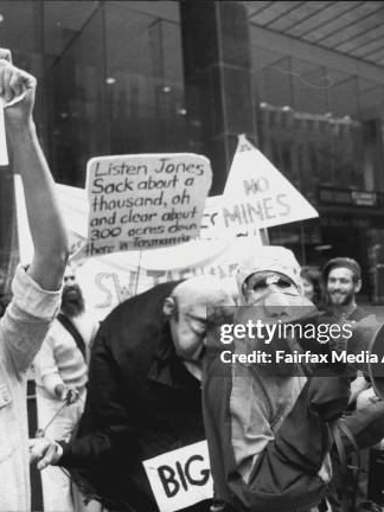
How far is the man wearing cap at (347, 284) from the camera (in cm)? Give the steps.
Edges: (340, 257), (348, 319)
True size ≈ 34.1 cm
Apparent size = √((348 - 340)² + (319 - 257)²) = 63 px
Focal length ≈ 620 px
Depth = focal length × true size / apparent size = 620 × 34.1 / 63 = 335.6 cm
